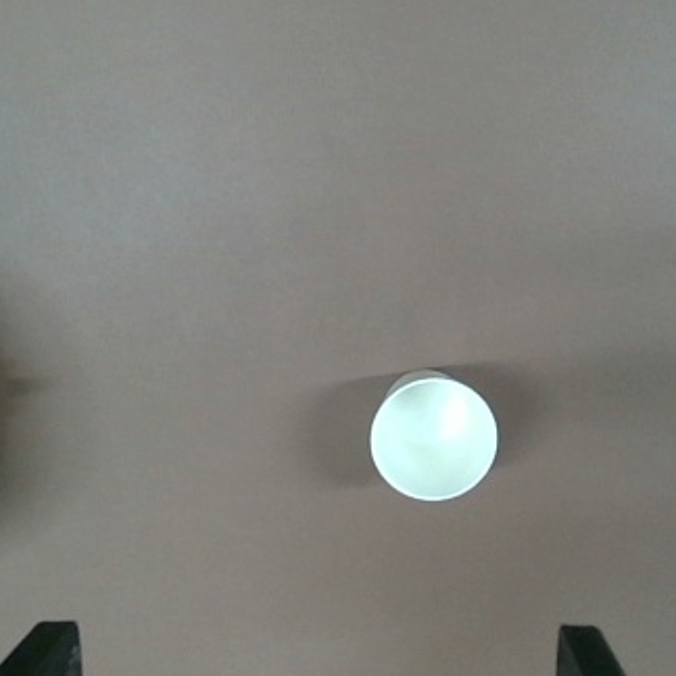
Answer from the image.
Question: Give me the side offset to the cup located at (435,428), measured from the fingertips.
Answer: 0.05m to the right

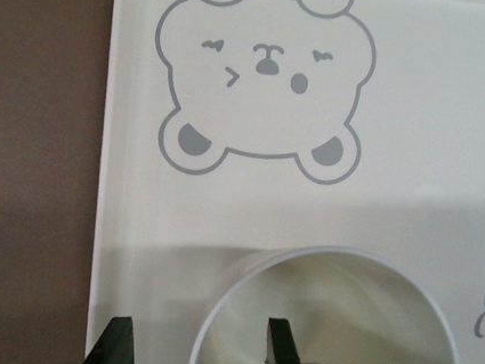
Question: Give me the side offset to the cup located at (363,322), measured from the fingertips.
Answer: 0.07m to the right

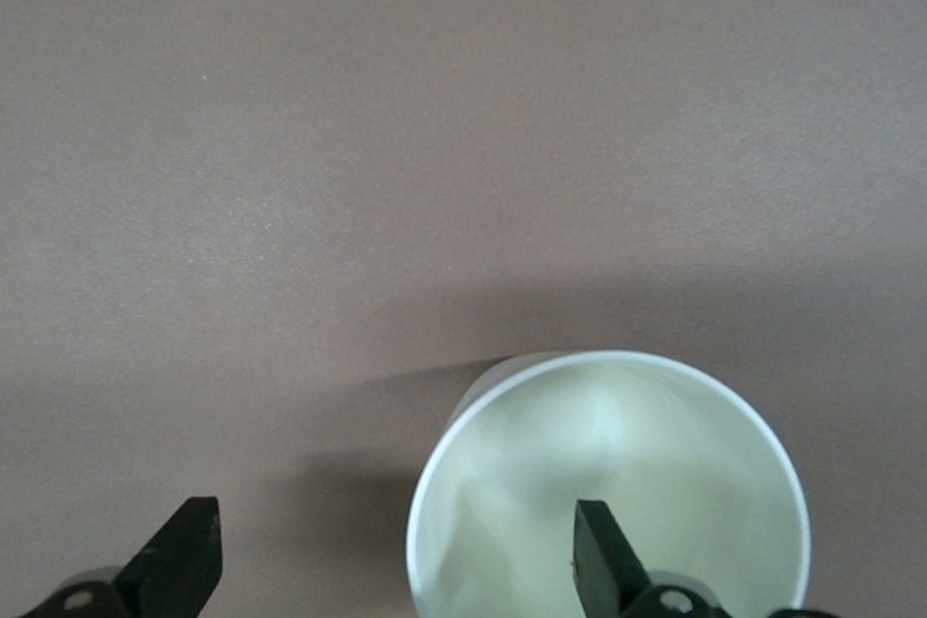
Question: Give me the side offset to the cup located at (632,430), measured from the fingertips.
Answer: 0.07m to the right

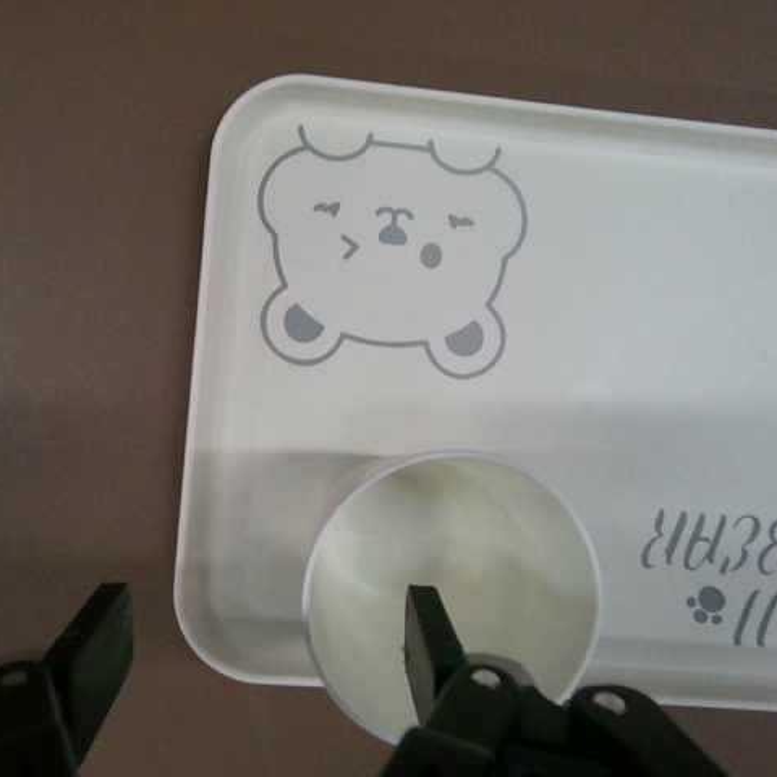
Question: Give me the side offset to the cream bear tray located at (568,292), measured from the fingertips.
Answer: 0.11m to the right

